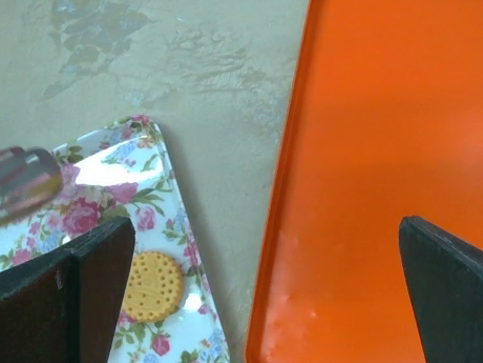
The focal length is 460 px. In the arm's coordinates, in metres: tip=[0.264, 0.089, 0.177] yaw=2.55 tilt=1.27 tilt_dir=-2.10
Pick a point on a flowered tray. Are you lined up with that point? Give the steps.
Flowered tray: at (170, 360)
Going straight down, the gripper lands at: (319, 290)
Gap right in the image ≈ -0.101 m
Gap up in the image ≈ -0.044 m
Image right, in the arm's axes = (cos(yaw), sin(yaw)) = (cos(2.55), sin(2.55)) = (-0.830, 0.558)
Image up, in the arm's axes = (-sin(yaw), cos(yaw)) = (-0.558, -0.830)
Move = gap right × image right + gap up × image up = -0.101 × (-0.830, 0.558) + (-0.044) × (-0.558, -0.830) = (0.108, -0.020) m
New position = tip + move = (0.264, 0.089) + (0.108, -0.020) = (0.372, 0.069) m
Distance to move = √(0.108² + (-0.020)²) = 0.110 m
Lined up (within 0.02 m)? 0.110 ≥ 0.02, so no
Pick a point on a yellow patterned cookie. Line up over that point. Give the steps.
Yellow patterned cookie: at (154, 289)
Going straight down, the gripper lands at: (319, 290)
Gap right in the image ≈ -0.110 m
Gap up in the image ≈ 0.002 m
Image right, in the arm's axes = (cos(yaw), sin(yaw)) = (cos(2.55), sin(2.55)) = (-0.830, 0.558)
Image up, in the arm's axes = (-sin(yaw), cos(yaw)) = (-0.558, -0.830)
Move = gap right × image right + gap up × image up = -0.110 × (-0.830, 0.558) + 0.002 × (-0.558, -0.830) = (0.090, -0.063) m
New position = tip + move = (0.264, 0.089) + (0.090, -0.063) = (0.354, 0.026) m
Distance to move = √(0.090² + (-0.063)²) = 0.110 m
Lined up already (within 0.02 m)? 0.110 ≥ 0.02, so no
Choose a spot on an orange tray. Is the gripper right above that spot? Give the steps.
Orange tray: at (442, 134)
Going straight down, the gripper lands at: (319, 290)
Gap right in the image ≈ 0.092 m
Gap up in the image ≈ 0.105 m
Image right, in the arm's axes = (cos(yaw), sin(yaw)) = (cos(2.55), sin(2.55)) = (-0.830, 0.558)
Image up, in the arm's axes = (-sin(yaw), cos(yaw)) = (-0.558, -0.830)
Move = gap right × image right + gap up × image up = 0.092 × (-0.830, 0.558) + 0.105 × (-0.558, -0.830) = (-0.135, -0.036) m
New position = tip + move = (0.264, 0.089) + (-0.135, -0.036) = (0.129, 0.053) m
Distance to move = √((-0.135)² + (-0.036)²) = 0.140 m
Lined up (within 0.02 m)? 0.140 ≥ 0.02, so no
